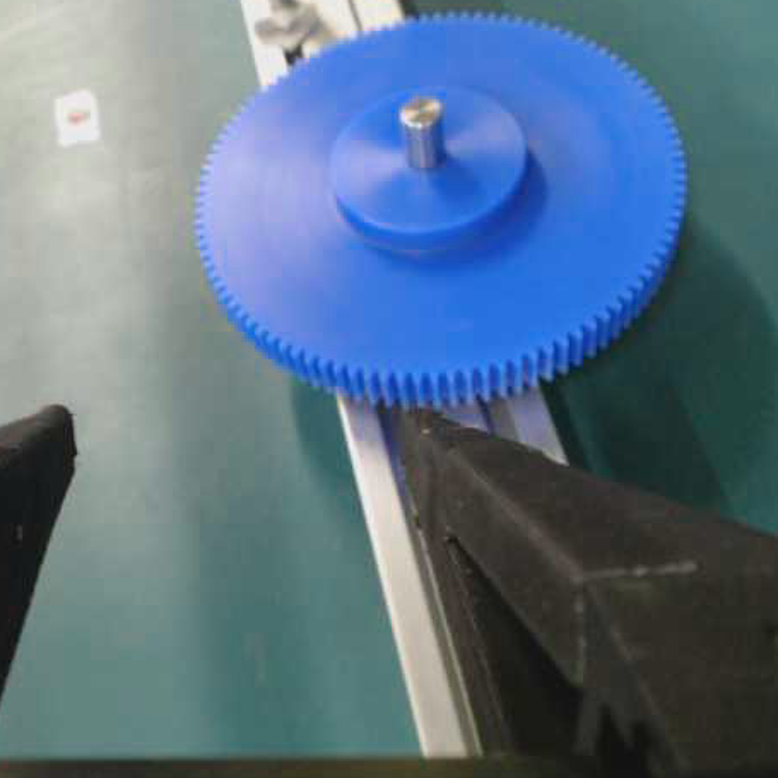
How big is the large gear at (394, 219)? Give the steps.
Real size: about 14.7 cm
Endpoints: (202, 255), (684, 167)
Size in the image = sqrt((684 - 202)^2 + (255 - 167)^2) = 490 px
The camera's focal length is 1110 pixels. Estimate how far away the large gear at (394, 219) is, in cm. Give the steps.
Distance = focal length * real size / size in the image = 1110 * 14.7 / 490 = 33.3 cm
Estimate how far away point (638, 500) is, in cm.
11.0
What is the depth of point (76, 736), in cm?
33.1
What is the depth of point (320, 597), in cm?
33.7
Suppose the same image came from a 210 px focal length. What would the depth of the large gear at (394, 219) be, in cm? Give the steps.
Distance = focal length * real size / size in the image = 210 * 14.7 / 490 = 6.3 cm
